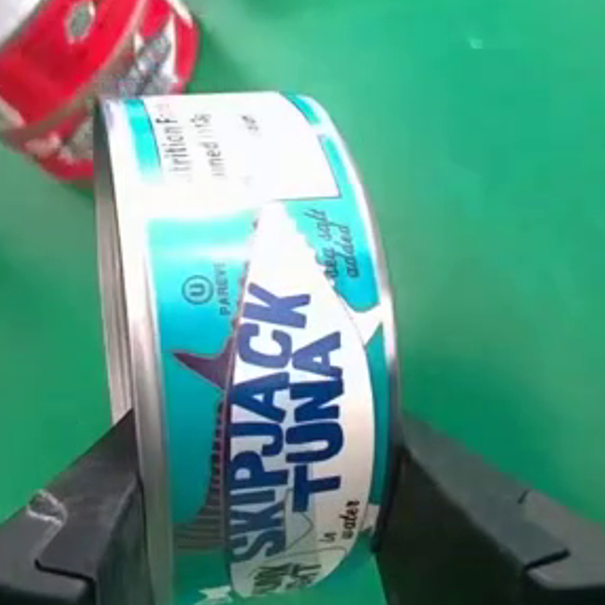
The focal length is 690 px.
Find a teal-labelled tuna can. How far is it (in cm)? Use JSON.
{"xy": [242, 263], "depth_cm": 8.6}
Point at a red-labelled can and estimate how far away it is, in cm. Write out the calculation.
Pixel: (149, 70)
Endpoints: (43, 165), (185, 9)
Span in the image = √((185 − 43)² + (165 − 9)²) = 211 px
Real span ≈ 7.4 cm
Depth = focal length × real span / span in the image = 690 × 7.4 / 211 = 24.2 cm
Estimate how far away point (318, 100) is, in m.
0.21
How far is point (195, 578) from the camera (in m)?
0.09
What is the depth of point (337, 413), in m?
0.09
